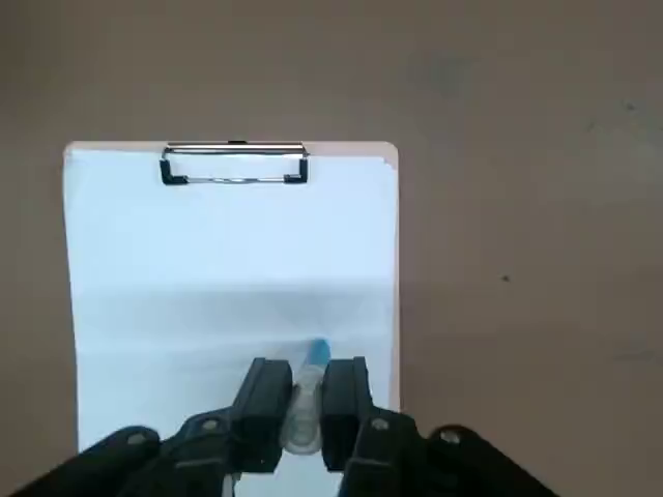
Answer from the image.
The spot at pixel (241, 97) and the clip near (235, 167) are 2 inches apart.
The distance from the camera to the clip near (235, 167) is 11 inches.
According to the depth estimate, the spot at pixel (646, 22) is 12 inches from the camera.
